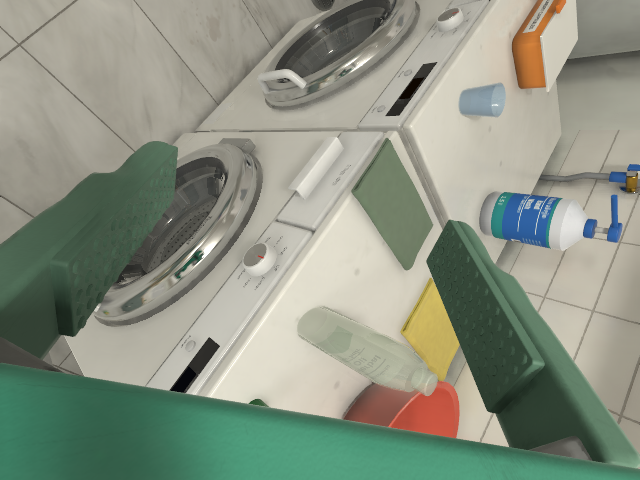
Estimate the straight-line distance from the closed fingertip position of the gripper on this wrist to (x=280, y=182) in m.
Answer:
0.56

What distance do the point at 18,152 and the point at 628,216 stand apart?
5.064 ft

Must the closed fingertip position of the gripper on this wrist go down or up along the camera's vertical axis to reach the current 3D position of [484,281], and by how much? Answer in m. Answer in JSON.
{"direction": "down", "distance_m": 0.025}

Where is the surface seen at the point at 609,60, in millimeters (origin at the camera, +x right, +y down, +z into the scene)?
(999, -620, 1290)

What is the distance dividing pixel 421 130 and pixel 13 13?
99.8cm

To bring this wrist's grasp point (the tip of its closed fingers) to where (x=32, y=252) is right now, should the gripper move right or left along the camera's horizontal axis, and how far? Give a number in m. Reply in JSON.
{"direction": "left", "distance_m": 0.053}

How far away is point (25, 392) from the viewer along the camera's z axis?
0.04 metres

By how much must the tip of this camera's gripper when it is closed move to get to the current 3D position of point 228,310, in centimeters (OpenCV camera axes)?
(-12.9, 11.3, 39.2)

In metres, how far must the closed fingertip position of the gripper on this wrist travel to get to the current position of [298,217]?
0.45

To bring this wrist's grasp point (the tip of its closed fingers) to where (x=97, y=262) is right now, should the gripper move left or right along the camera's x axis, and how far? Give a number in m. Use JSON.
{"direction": "left", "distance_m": 0.049}

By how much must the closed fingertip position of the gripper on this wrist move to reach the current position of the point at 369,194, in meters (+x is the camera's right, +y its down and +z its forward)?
(0.078, -0.058, 0.426)

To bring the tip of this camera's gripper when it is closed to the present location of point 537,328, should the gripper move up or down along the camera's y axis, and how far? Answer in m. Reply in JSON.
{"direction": "down", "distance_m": 0.036}

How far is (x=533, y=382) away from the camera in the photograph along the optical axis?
3.65 inches

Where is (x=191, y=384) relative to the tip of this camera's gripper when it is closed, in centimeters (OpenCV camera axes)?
(-16.4, 19.9, 33.8)

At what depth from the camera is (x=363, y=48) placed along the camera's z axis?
82.0cm

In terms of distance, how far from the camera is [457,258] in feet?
0.44

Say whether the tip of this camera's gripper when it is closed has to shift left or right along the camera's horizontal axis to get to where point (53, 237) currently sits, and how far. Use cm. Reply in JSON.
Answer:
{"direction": "left", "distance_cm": 5.3}

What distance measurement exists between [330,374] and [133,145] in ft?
3.01

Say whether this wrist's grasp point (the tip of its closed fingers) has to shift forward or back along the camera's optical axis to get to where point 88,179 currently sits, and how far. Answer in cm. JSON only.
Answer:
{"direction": "back", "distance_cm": 4.7}

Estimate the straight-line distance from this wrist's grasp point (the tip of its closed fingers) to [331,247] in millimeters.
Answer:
410
